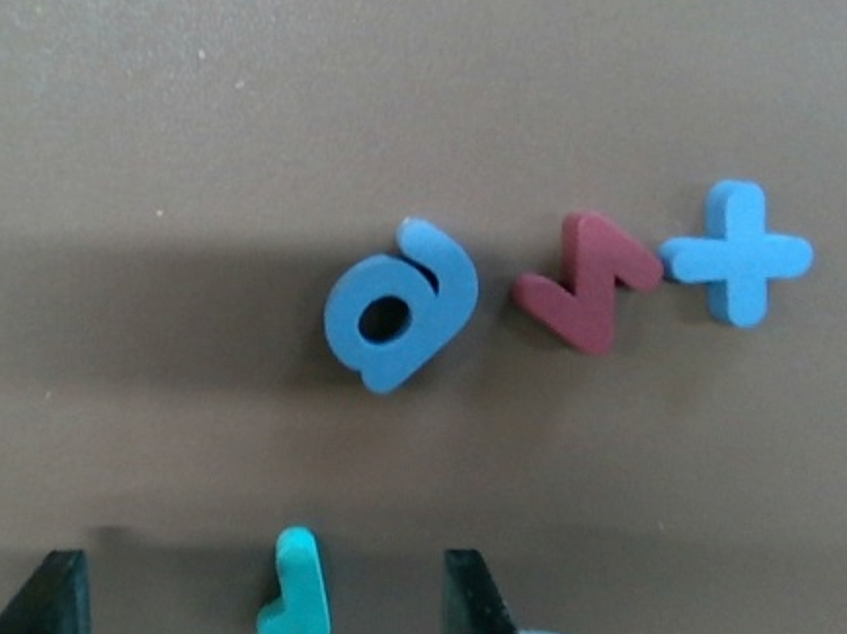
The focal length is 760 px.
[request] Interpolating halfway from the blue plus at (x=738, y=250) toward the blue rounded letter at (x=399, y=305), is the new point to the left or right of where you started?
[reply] left
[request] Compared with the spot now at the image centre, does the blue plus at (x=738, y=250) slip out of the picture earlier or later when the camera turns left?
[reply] earlier
